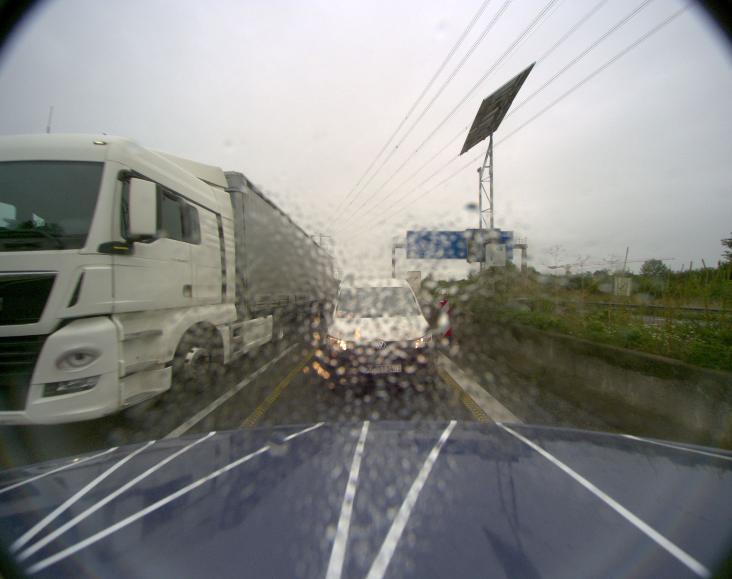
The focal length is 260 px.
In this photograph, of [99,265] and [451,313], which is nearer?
[99,265]

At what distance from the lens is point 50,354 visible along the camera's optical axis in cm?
243

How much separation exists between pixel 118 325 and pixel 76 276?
1.91 feet

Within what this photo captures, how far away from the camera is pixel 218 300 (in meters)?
4.45

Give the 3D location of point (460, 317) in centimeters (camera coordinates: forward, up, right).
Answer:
(767, -73, 279)

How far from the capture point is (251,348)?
18.5ft

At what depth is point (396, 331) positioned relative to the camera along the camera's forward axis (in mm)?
4017

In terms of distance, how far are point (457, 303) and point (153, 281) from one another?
29.2 feet

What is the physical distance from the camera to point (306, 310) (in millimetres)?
11878

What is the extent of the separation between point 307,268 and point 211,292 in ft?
22.4

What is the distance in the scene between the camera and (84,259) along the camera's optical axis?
2.51m

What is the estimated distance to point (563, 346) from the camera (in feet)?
12.4

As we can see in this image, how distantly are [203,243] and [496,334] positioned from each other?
18.8 ft

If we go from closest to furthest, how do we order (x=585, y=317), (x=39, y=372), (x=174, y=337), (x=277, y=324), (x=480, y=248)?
(x=39, y=372) → (x=174, y=337) → (x=585, y=317) → (x=277, y=324) → (x=480, y=248)

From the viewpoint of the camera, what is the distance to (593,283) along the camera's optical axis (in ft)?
93.6

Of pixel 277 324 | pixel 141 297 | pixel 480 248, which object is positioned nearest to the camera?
pixel 141 297

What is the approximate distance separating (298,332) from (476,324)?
7078 millimetres

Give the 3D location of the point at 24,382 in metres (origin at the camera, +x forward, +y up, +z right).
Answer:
(2.38, -0.84, -3.18)

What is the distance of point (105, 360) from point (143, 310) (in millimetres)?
620

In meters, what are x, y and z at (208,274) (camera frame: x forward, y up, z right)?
(4.22, 0.29, -2.61)

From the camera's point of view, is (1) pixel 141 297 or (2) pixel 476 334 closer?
(1) pixel 141 297

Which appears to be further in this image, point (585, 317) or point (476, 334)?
point (476, 334)

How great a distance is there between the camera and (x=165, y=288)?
3319 mm
